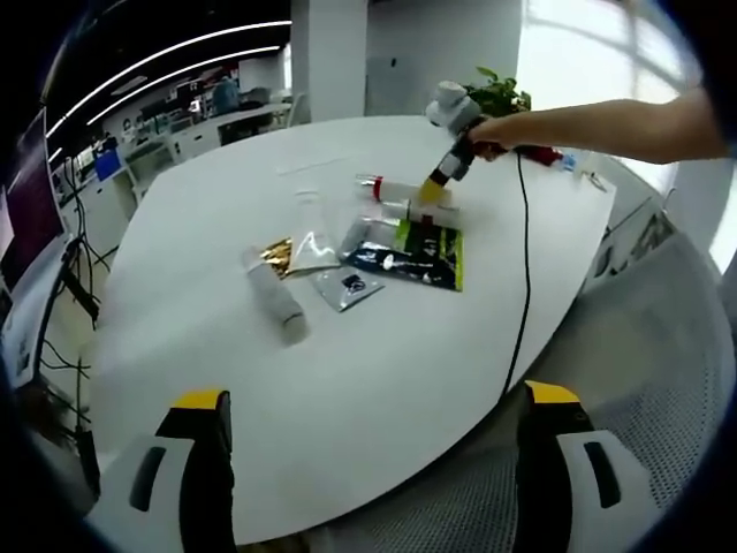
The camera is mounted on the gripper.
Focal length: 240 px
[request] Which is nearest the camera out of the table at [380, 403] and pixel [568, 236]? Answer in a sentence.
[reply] The nearer to the camera, of the table at [380, 403] and pixel [568, 236], is the table at [380, 403].
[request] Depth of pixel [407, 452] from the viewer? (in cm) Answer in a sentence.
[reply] Pixel [407, 452] lies at roughly 15.5 centimetres from the camera.
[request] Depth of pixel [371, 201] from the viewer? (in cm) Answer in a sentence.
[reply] In this image, the depth of pixel [371, 201] is roughly 40.7 centimetres.
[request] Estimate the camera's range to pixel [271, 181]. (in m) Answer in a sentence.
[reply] In this image, the depth of pixel [271, 181] is roughly 0.476 metres.
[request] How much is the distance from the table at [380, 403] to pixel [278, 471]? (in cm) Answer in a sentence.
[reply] The 3D distance between the table at [380, 403] and pixel [278, 471] comes to 10.6 centimetres.
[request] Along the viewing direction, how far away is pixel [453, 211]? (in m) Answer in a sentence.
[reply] The depth of pixel [453, 211] is 0.353 metres.
